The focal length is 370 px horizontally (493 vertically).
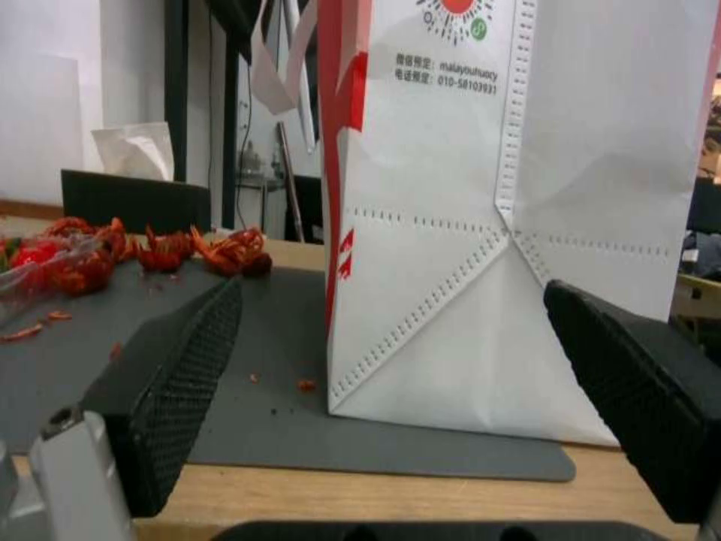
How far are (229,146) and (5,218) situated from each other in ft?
2.292

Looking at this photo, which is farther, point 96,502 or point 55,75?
point 55,75

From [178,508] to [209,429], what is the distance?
5.0cm

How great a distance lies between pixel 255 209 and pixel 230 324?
179.8cm

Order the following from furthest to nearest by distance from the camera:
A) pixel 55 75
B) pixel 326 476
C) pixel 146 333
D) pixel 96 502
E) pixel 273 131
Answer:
pixel 273 131 > pixel 55 75 > pixel 326 476 > pixel 146 333 > pixel 96 502

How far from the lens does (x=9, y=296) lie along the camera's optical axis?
0.288 meters

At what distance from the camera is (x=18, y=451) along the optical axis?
182mm

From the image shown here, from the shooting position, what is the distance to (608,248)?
0.729ft

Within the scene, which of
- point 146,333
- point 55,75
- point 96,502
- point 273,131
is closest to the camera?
point 96,502

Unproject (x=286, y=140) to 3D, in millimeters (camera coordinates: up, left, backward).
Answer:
(669, 530, -2545)

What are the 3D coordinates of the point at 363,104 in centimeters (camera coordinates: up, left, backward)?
(7.0, -0.1, -20.7)

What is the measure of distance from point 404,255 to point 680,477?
15.5 centimetres

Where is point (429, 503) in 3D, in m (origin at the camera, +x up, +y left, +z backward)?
(-0.089, -0.034, -0.181)

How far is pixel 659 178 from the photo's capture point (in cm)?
21.3

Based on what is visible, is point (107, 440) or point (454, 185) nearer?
point (107, 440)

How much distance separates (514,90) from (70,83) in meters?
0.818

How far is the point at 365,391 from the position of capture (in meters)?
0.228

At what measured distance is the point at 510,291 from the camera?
0.226 meters

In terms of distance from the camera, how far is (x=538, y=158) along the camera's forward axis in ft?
0.717

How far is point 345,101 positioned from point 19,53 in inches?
33.76

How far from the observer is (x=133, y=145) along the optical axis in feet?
2.191

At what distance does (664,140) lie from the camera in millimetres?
209

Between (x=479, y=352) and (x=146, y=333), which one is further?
(x=479, y=352)
